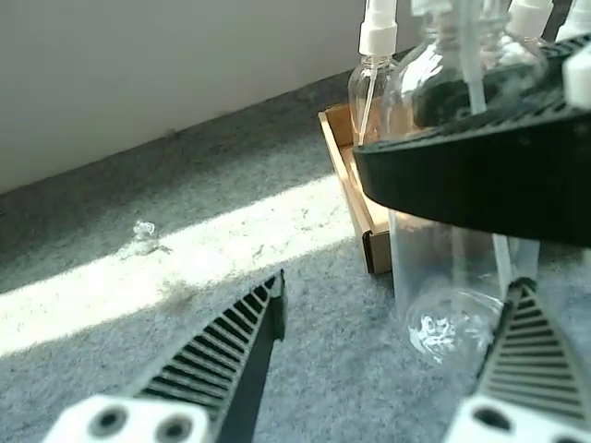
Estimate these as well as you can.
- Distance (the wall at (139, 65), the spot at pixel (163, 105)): 4.9 centimeters
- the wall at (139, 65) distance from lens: 42.7 centimeters
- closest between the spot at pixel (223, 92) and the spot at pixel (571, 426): the spot at pixel (571, 426)
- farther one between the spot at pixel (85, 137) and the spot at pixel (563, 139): the spot at pixel (85, 137)
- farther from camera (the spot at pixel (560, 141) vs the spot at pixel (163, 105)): the spot at pixel (163, 105)
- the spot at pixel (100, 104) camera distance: 44.3 centimeters
